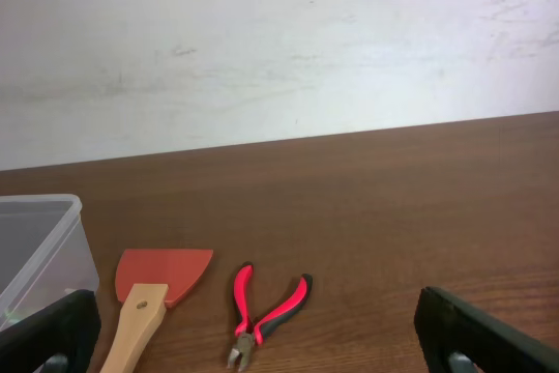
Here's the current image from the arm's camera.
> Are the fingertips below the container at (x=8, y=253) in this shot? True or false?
True
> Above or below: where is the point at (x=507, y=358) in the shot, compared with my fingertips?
Below
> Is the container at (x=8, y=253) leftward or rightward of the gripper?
Left
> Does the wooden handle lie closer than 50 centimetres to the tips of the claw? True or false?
True
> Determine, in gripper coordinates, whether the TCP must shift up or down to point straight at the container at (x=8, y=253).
Down
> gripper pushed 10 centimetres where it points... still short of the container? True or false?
True
